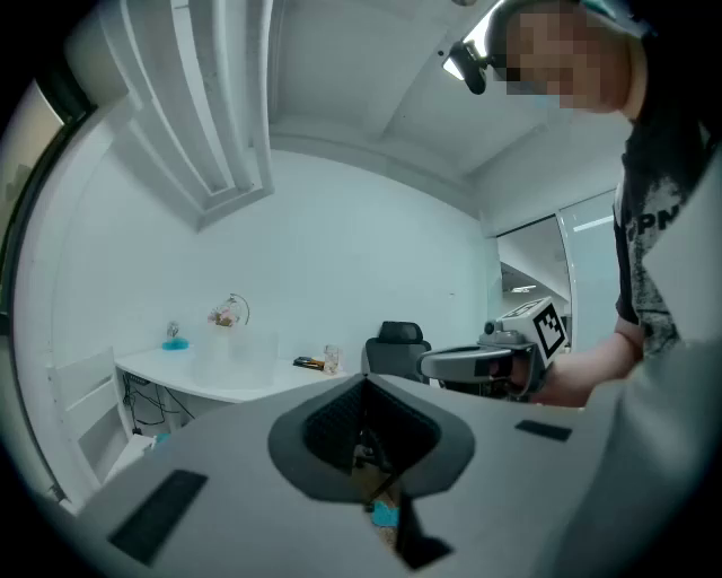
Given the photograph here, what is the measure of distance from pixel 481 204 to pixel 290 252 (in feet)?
8.962

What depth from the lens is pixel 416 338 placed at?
1287 mm

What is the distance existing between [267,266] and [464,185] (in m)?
2.833

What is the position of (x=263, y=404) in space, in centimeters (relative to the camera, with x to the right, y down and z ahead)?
(-4.5, 5.3, 6.3)

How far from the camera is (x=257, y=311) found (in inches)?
41.77

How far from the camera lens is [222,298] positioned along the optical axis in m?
0.985

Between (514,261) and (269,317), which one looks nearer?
(269,317)

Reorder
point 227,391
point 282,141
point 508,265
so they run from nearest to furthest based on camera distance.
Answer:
point 227,391
point 282,141
point 508,265

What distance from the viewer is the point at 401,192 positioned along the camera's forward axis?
1.603m

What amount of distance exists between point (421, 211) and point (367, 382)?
189.9 cm

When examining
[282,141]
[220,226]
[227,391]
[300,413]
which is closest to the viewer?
[300,413]

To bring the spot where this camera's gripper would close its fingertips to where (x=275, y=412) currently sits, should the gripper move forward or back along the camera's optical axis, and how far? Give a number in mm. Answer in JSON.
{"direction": "back", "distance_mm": 52}

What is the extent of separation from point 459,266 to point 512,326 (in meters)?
1.827

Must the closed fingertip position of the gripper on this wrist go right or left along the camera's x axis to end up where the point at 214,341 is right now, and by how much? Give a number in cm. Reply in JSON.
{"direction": "left", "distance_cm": 63.3}

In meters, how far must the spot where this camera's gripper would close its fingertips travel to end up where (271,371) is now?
0.824

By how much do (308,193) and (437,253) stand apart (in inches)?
53.05

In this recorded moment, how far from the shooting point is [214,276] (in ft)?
3.218

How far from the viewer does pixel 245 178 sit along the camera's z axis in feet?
3.233

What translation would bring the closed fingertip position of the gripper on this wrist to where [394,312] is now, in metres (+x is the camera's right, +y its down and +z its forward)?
(0.258, 0.135, 1.293)

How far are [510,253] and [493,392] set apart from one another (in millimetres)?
3448

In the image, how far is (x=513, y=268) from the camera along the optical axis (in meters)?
2.471

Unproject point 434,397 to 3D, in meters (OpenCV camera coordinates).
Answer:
(0.034, 0.051, 0.069)

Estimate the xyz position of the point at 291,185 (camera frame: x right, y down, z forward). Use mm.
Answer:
(-595, -876, 1240)

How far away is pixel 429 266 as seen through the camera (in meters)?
1.592

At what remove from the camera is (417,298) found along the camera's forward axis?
1.500m

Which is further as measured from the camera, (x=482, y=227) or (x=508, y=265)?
(x=508, y=265)
